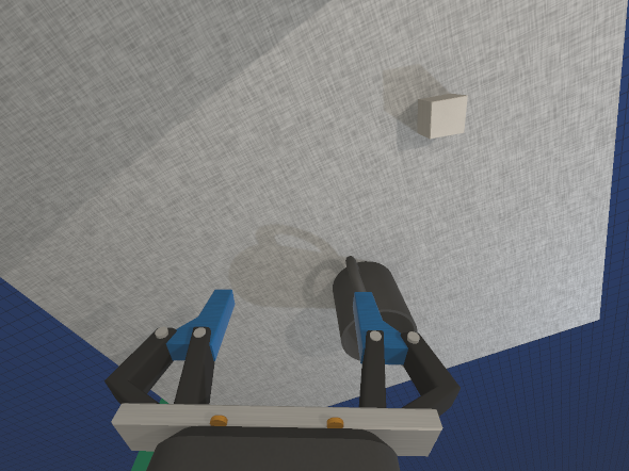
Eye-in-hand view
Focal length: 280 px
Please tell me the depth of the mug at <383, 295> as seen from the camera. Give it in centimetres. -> approx. 28 centimetres
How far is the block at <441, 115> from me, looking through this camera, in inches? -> approx. 9 inches
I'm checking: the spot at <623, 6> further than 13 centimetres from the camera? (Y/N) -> Y
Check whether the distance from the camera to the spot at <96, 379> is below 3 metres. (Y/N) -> Y
